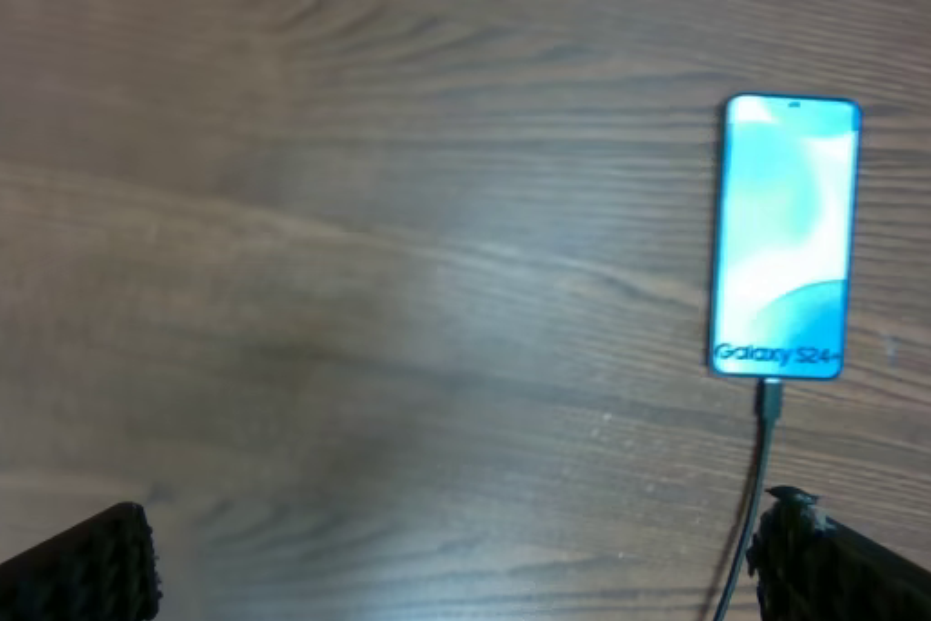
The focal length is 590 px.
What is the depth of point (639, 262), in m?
0.33
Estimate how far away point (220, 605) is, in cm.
32.9
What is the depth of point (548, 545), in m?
0.34
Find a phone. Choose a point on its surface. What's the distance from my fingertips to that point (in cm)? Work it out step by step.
Where the fingertips would meet: pixel (432, 537), depth ≈ 9.5 cm
Phone: pixel (790, 135), depth ≈ 32.4 cm
Forward = object depth − fingertip depth = 32.4 − 9.5 = 22.9 cm
Right of the fingertips ≈ 19.6 cm
Down from the fingertips ≈ -14.0 cm
Total distance = √(forward² + right² + down²) = √(22.9² + 19.6² + (-14.0)²) = 33.2 cm
